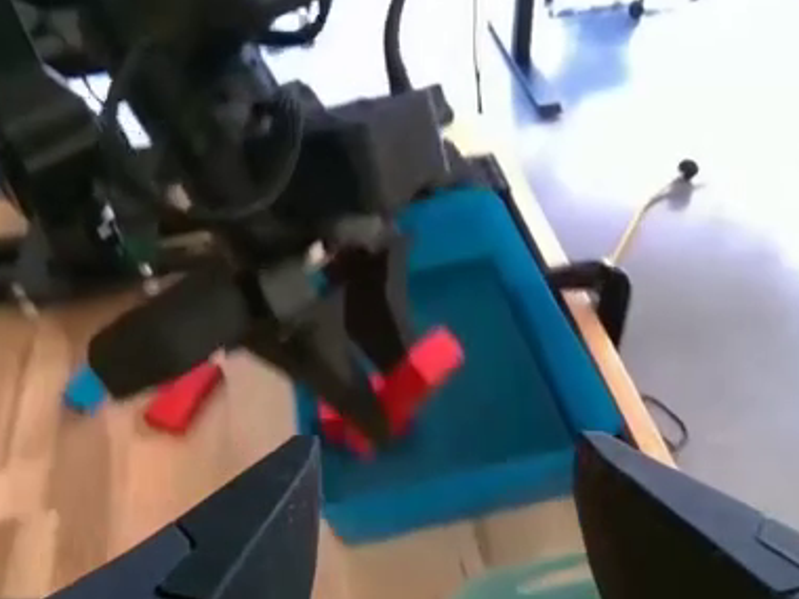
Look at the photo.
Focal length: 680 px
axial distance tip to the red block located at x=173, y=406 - 35.4 centimetres
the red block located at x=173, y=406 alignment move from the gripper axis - left by 16.7 centimetres, down by 16.1 centimetres
